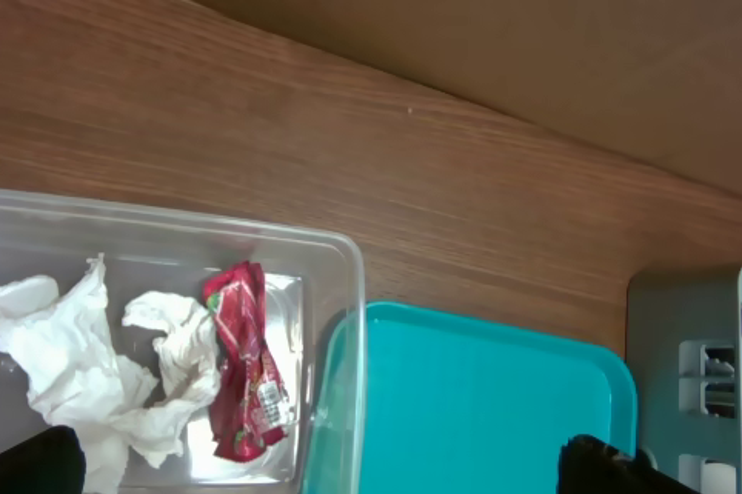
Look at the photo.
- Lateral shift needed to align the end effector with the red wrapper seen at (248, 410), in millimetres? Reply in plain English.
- Seen from the wrist camera, the red wrapper seen at (248, 410) is offset from the fingertips by 52mm left.
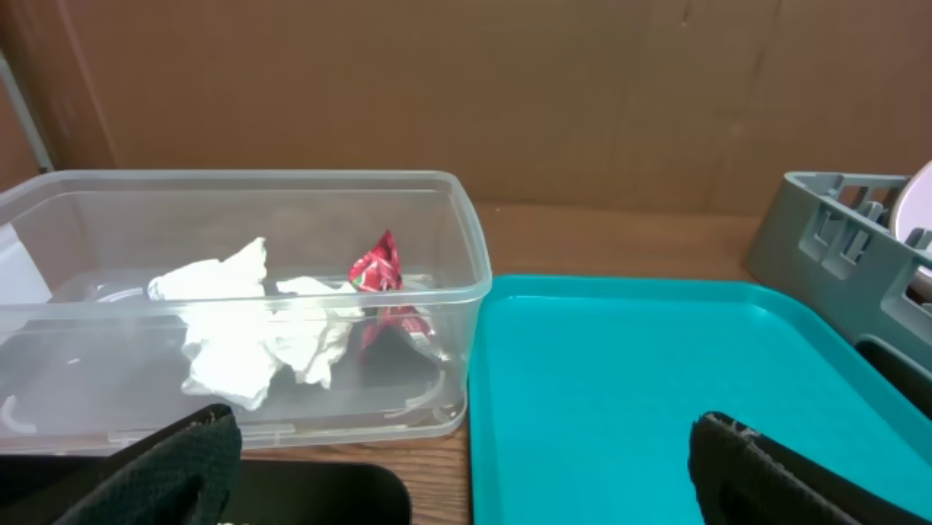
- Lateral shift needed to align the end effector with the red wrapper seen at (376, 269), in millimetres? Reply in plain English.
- Seen from the wrist camera, the red wrapper seen at (376, 269) is offset from the fingertips by 77mm left.
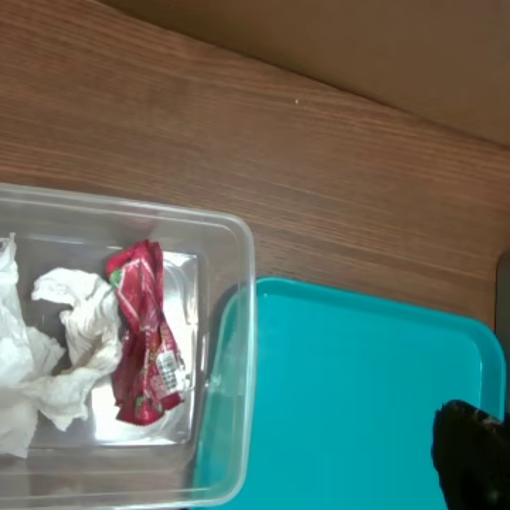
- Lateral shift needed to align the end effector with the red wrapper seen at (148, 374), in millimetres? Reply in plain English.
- Seen from the wrist camera, the red wrapper seen at (148, 374) is offset from the fingertips by 52mm left.
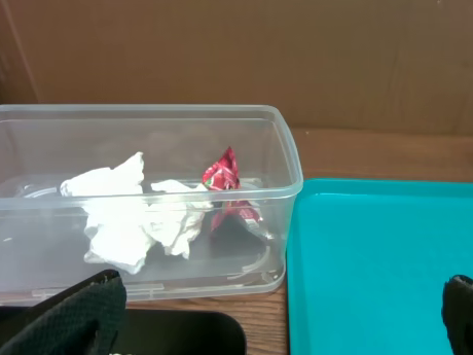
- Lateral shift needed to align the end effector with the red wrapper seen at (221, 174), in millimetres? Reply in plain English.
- Seen from the wrist camera, the red wrapper seen at (221, 174) is offset from the fingertips by 77mm left.
